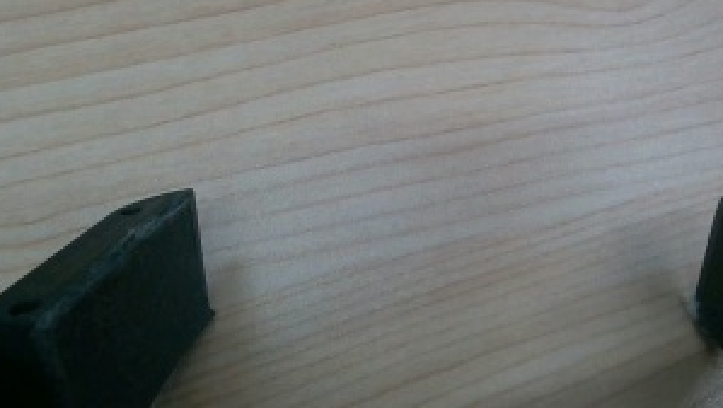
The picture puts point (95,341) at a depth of 0.064 metres.
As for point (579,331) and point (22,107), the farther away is point (22,107).
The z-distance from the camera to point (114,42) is 0.129 metres.
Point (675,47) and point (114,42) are 0.134 metres apart.
